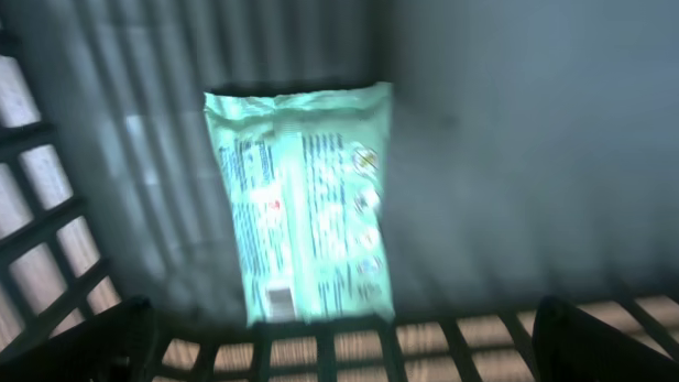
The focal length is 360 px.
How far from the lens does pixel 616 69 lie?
0.560ft

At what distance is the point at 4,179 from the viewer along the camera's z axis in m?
0.153

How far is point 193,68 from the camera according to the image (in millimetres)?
163

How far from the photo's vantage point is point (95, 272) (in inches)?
7.10

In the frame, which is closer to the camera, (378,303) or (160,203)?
(160,203)

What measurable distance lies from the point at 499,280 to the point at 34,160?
25.0 cm

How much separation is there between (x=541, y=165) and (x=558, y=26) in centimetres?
6.7

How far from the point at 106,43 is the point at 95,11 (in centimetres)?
1.3

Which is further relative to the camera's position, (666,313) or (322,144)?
(666,313)

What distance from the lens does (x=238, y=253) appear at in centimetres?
20.4

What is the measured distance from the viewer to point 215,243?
19.6 cm

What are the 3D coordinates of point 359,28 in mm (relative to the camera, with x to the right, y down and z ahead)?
(9, -74, 161)

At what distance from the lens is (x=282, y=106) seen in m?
0.165

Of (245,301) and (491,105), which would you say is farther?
(245,301)

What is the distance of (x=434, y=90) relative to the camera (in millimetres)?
172

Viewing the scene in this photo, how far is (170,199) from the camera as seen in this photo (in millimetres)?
182

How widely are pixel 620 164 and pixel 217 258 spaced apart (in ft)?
0.734

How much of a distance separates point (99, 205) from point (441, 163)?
17.5 cm

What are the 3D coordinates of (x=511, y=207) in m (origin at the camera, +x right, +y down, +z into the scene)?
(0.095, 0.009, 0.197)

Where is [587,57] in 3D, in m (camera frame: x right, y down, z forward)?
(0.118, -0.064, 0.169)

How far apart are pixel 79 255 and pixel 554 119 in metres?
0.246
